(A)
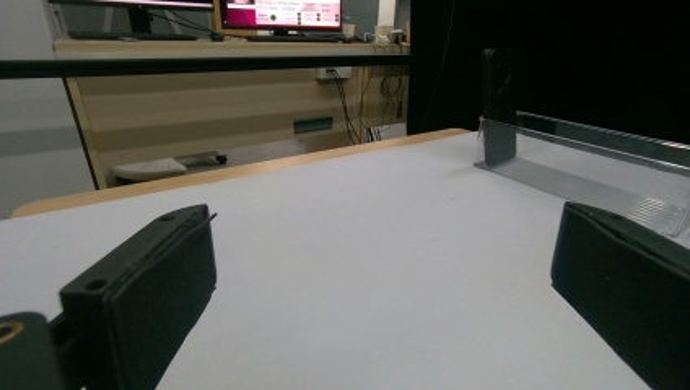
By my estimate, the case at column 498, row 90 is 0.497 m from the camera.
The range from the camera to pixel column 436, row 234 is 0.350 m.
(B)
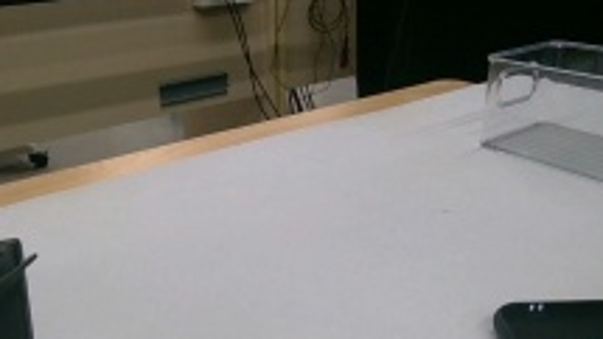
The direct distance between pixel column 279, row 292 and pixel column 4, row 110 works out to 1.286 m.
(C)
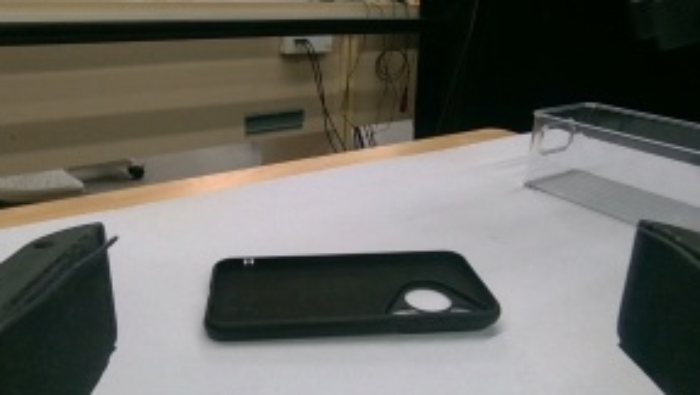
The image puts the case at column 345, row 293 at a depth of 0.324 m.
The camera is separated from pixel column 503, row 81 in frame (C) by 1.476 m.
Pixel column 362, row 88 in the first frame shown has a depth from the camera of 1.772 m.
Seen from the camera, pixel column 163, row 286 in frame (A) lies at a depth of 0.068 m.
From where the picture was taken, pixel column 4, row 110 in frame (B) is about 1.385 m away.
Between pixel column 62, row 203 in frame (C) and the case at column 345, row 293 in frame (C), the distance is 0.313 m.
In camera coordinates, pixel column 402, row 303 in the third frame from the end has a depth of 0.260 m.
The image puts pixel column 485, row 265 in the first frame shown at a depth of 0.305 m.
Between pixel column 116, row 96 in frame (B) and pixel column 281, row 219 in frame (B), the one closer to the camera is pixel column 281, row 219 in frame (B).
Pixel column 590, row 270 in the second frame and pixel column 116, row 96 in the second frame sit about 1.390 m from each other.
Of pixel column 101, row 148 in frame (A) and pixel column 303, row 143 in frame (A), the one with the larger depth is pixel column 303, row 143 in frame (A).
